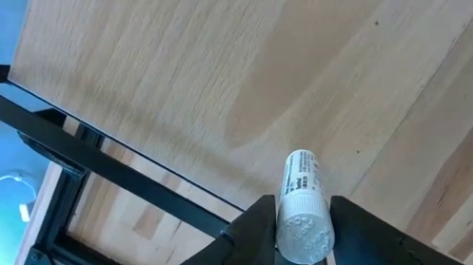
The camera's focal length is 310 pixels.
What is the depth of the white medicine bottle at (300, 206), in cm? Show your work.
Actual span ~ 1.6 cm
Edge pixels: (277, 206), (328, 208)
Span in pixels = sqrt((328 - 277)**2 + (208 - 206)**2) = 51 px
Distance = focal length * actual span / span in pixels = 310 * 1.6 / 51 = 9.7 cm
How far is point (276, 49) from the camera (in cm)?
15.1
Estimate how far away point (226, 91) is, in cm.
15.9
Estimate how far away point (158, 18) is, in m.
0.151
